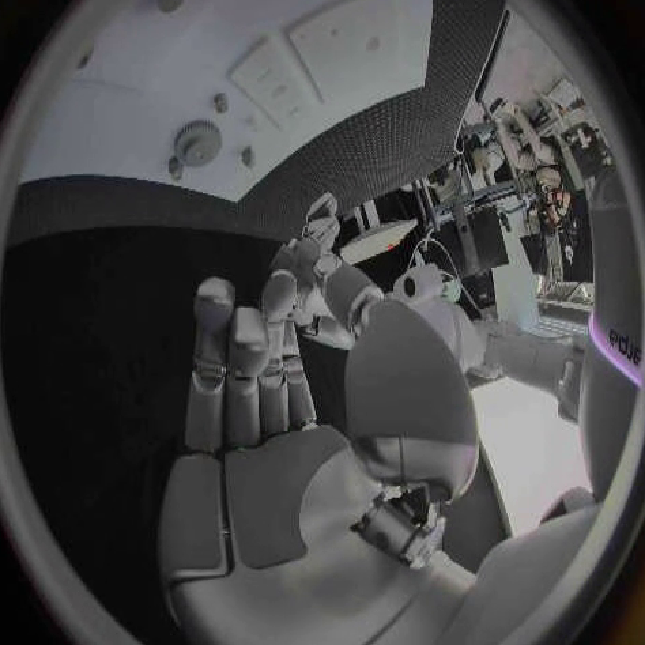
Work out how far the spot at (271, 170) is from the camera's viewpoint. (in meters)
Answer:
0.293 meters
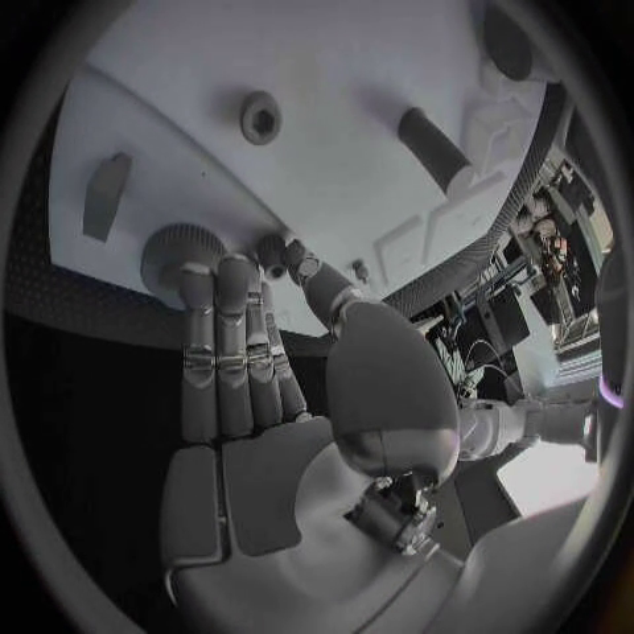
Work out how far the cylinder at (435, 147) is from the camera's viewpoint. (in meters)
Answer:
0.050 meters
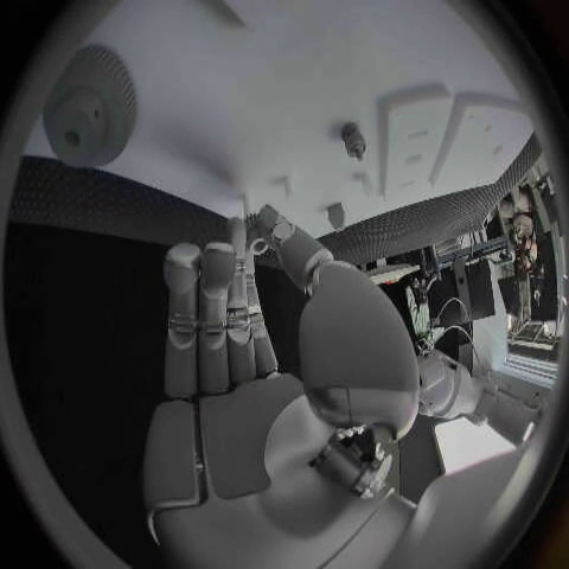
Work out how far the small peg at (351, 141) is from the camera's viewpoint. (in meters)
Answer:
0.080 meters
